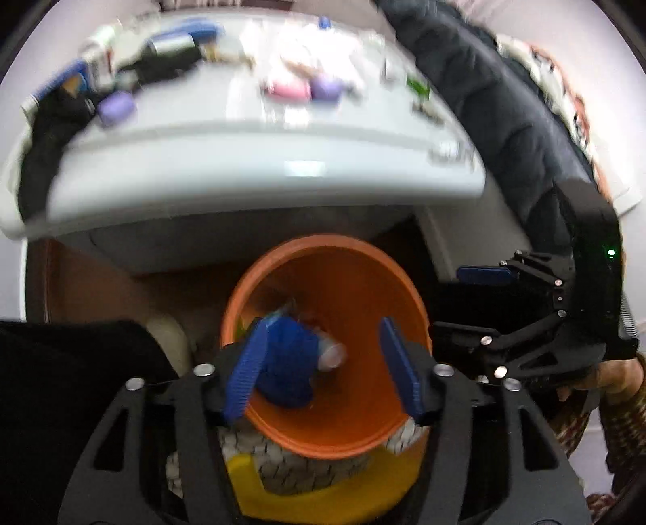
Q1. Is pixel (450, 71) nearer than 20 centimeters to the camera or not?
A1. Nope.

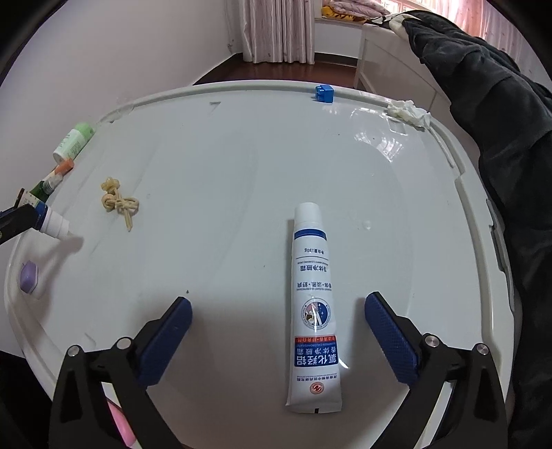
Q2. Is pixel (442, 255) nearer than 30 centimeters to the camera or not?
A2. Yep.

